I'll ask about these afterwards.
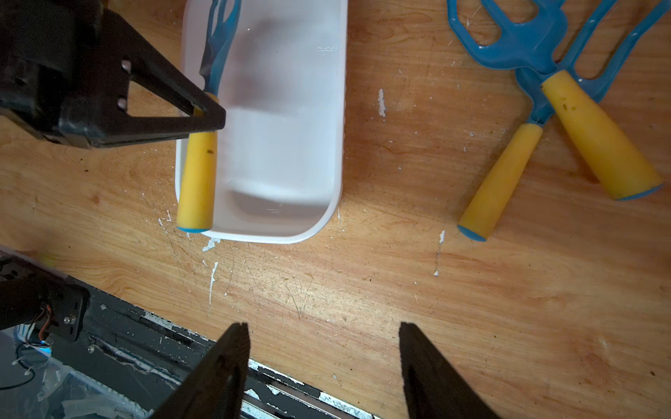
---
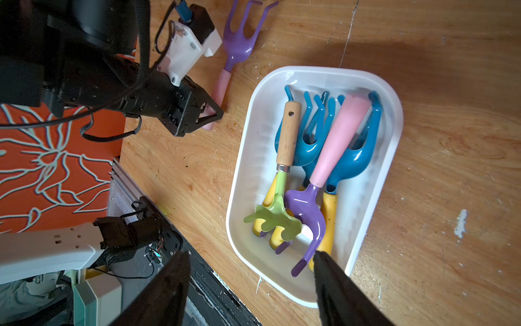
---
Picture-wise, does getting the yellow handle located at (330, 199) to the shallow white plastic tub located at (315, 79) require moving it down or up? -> up
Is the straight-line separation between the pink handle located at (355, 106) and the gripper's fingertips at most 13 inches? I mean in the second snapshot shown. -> yes
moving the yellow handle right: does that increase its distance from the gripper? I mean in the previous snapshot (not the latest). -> yes
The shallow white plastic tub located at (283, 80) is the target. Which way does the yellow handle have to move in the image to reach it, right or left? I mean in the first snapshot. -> left
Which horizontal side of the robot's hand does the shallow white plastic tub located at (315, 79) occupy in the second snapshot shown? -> right
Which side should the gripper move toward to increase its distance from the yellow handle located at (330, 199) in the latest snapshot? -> left
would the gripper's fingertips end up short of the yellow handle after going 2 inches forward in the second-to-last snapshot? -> yes
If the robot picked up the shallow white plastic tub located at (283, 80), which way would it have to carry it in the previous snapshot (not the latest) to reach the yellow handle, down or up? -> down
